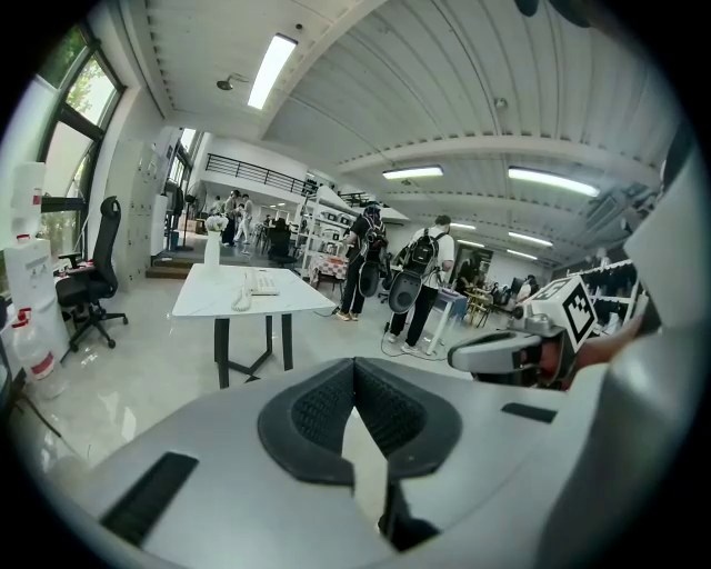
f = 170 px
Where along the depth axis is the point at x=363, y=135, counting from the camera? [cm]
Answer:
233.4
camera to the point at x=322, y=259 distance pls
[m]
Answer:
2.951
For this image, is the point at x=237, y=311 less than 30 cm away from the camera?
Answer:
nope
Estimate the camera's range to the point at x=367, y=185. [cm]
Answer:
455.3
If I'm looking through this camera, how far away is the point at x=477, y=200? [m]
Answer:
3.232
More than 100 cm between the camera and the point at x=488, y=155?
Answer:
yep
